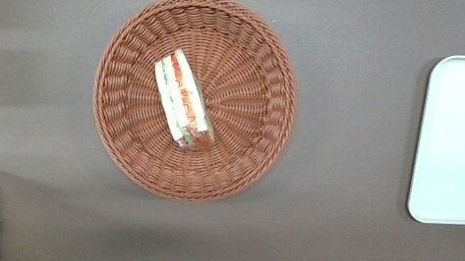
**Suppose the right arm holds the sandwich and the left arm holds the basket near <259, 152>, each across its width. Which arm has its fingers closer together, right arm or left arm?**
Right arm.

**If you rescaled a life-size picture of the sandwich to the real size of the basket near <259, 152>, would it get bigger?**
Yes.

